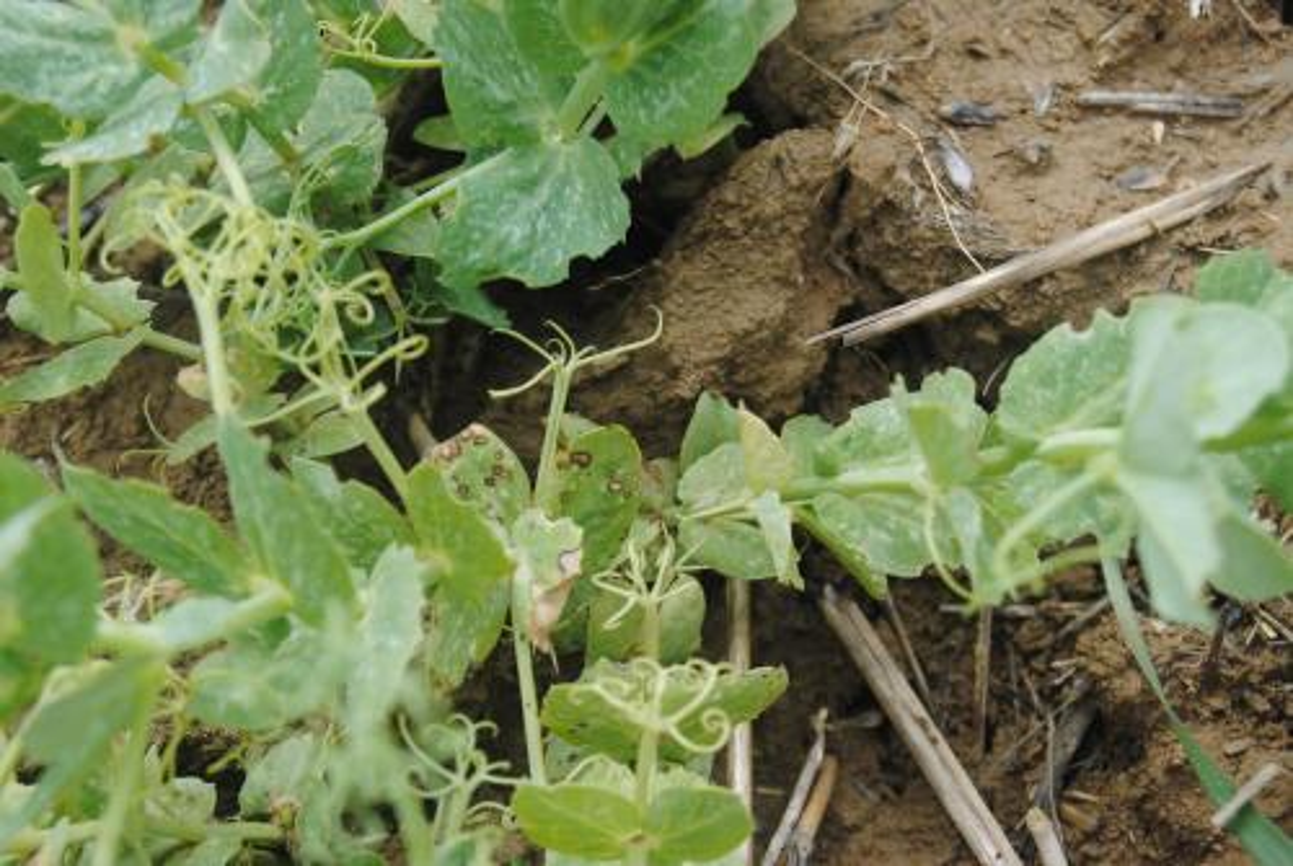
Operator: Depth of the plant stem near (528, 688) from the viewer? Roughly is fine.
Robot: 50 centimetres.
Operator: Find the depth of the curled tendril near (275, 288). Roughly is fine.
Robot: 51 centimetres.
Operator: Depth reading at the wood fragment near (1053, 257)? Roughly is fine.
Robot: 56 centimetres.
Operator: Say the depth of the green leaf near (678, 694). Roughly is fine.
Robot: 48 centimetres.
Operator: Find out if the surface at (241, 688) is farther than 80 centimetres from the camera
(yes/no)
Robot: No.
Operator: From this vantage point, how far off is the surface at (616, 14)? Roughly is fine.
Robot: 51 centimetres.
